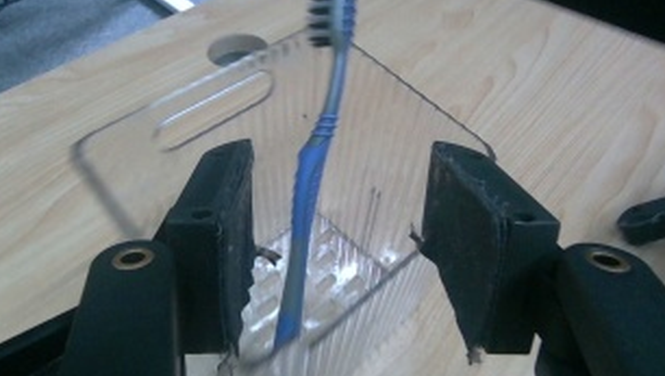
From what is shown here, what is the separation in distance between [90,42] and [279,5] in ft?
4.03

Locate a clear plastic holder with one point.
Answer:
(196, 109)

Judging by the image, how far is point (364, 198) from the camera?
0.23 meters

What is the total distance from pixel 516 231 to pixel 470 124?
10.46 inches

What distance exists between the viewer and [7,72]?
4.193 feet

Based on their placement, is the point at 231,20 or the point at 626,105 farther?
the point at 231,20

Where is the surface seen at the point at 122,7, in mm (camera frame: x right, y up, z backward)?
(-719, 618, -1536)

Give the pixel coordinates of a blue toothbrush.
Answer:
(322, 138)

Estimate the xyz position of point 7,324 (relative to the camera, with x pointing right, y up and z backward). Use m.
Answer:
(-0.157, -0.066, -0.219)

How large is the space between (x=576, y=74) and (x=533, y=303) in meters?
0.35

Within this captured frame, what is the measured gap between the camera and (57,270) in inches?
9.43

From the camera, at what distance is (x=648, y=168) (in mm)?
312

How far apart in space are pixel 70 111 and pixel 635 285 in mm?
345

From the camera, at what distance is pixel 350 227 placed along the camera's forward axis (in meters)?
0.26

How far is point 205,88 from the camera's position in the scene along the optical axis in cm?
16.5

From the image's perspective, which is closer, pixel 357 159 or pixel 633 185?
pixel 357 159

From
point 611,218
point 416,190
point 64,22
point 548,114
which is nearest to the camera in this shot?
point 416,190

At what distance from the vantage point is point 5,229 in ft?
0.83

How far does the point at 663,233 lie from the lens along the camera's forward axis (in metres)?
0.26
